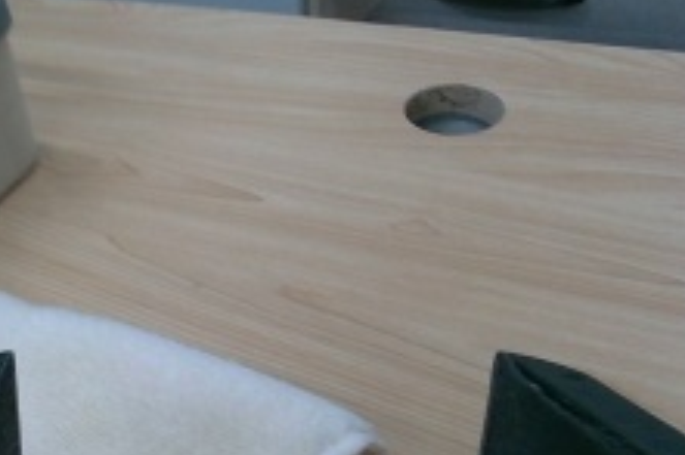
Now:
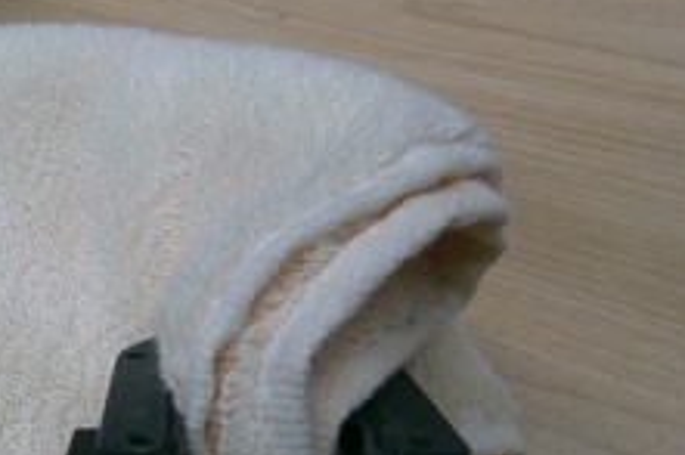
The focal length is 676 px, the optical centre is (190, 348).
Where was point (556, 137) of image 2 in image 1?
[369, 393]
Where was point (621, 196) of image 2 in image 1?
[406, 436]
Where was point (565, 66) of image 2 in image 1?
[377, 345]
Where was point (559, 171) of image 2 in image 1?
[370, 416]
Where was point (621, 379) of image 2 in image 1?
out of view
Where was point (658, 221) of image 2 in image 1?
[426, 454]
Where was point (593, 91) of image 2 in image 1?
[393, 364]
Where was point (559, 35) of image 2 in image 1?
[374, 323]
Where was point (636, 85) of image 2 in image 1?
[418, 363]
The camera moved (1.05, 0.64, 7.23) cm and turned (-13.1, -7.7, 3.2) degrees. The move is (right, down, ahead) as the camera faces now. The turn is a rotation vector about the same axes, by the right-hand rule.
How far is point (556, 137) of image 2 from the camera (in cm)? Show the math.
Same point in image 1: (369, 393)
Lens distortion: small
Corrected for the turn = (369, 393) rotated by (13.1, 7.7, -3.2) degrees = (472, 222)
Disparity in y = 222 - 137 = 85 px
Pixels from centre = 222 - 348 = -126 px
Depth = (focal length · move down - pixels from centre · move ahead) / disparity = (676 · 0.64 - (-126) · 7.23) / 85 = (432.64 - (-910.98)) / 85 = 1343.62 / 85 = 15.8 cm
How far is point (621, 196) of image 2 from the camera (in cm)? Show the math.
Same point in image 1: (406, 436)
Lens distortion: small
Corrected for the turn = (406, 436) rotated by (13.1, 7.7, -3.2) degrees = (512, 266)
Disparity in x = 512 - 621 = -109 px
Pixels from centre = 512 - 190 = 322 px
Depth = (focal length · move right - pixels from centre · move ahead) / disparity = (676 · 1.05 - 322 · 7.23) / (-109) = (709.8 - 2328.06) / (-109) = -1618.26 / (-109) = 14.8 cm
